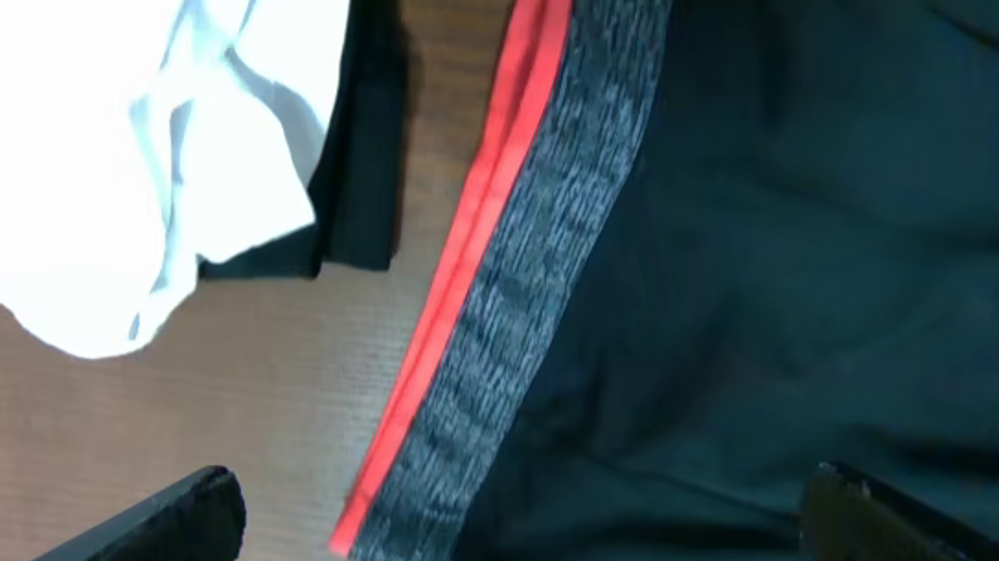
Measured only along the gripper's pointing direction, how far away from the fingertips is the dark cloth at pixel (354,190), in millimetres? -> 130
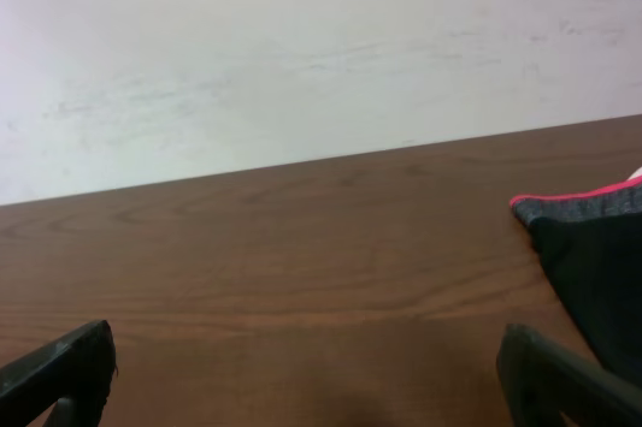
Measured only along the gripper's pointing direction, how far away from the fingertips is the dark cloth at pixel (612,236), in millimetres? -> 226
